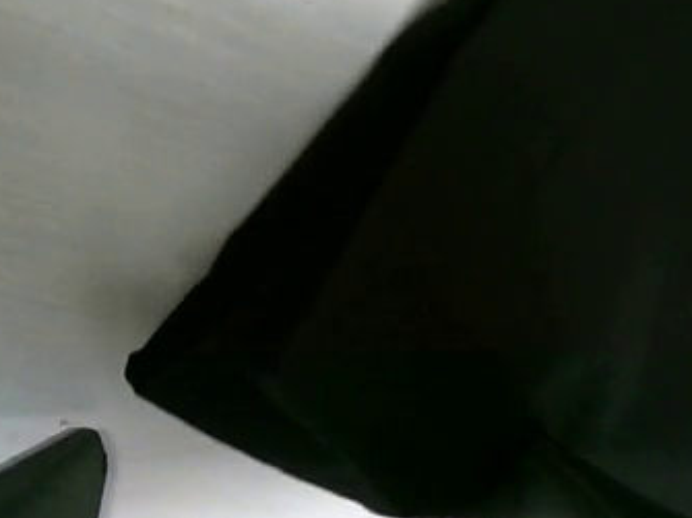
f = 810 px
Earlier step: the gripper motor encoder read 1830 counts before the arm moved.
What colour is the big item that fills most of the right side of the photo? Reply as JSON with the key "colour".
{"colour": "black"}
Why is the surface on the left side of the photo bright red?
The surface on the left isn't red; it is a pale whitish grey.
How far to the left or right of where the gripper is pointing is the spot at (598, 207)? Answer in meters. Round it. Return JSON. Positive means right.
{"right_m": 0.05}
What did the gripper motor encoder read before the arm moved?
1830 counts
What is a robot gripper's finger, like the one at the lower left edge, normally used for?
Gripping and holding objects
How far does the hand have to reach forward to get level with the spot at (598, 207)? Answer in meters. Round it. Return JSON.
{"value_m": 0.03}
